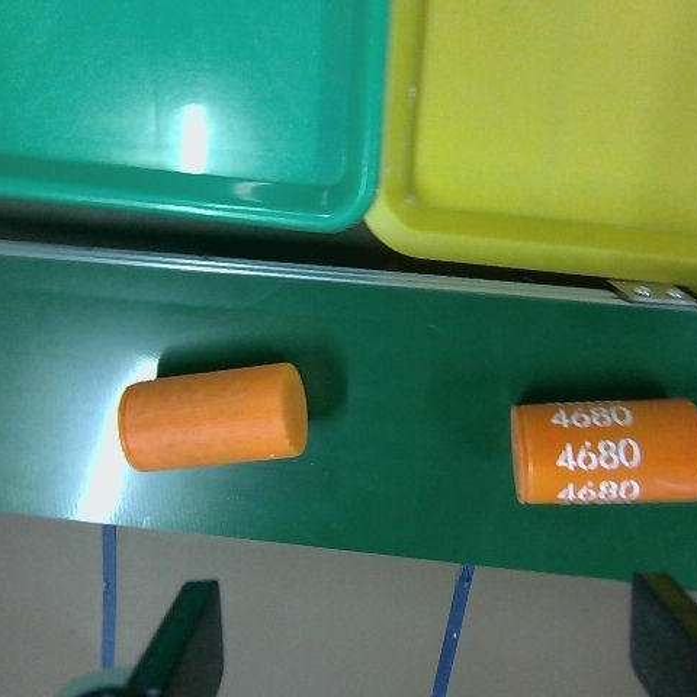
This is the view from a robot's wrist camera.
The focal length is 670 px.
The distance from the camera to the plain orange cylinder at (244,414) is 31.2 centimeters.
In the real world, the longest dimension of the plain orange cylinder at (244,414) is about 8.9 centimeters.
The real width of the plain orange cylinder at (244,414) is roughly 4.3 centimeters.
